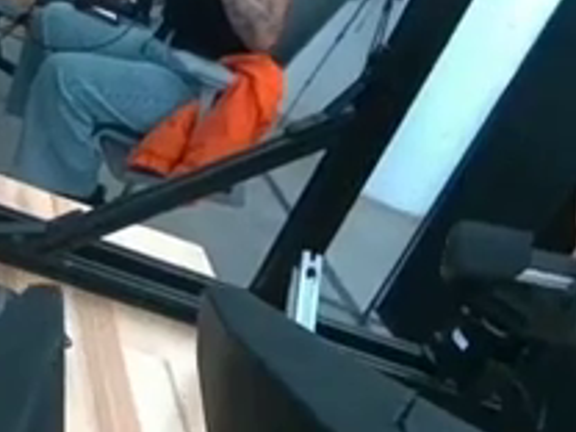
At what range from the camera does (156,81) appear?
2.311 m

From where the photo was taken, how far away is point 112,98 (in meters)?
2.288

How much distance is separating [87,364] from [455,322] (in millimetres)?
436

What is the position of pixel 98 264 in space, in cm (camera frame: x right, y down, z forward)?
(-16.9, 4.4, 79.3)

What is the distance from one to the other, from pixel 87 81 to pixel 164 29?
300 millimetres

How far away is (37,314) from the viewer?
0.093 m

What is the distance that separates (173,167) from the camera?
2463mm

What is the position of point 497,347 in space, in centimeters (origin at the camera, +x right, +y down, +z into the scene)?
(19.1, 12.5, 94.5)

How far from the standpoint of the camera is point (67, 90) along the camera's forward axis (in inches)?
88.71

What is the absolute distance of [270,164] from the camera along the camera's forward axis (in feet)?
2.530

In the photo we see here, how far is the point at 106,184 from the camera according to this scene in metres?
2.469

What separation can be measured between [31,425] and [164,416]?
61.9cm

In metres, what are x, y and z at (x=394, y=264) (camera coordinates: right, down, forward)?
(0.360, 0.172, 3.478)

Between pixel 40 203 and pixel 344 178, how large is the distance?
289 mm

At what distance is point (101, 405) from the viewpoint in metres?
0.641

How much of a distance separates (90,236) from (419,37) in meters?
0.315

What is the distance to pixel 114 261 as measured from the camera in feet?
2.674
